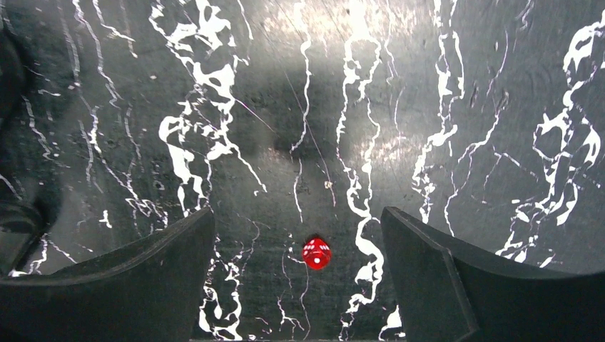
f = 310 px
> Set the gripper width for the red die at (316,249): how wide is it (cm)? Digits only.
2
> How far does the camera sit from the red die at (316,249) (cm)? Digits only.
25
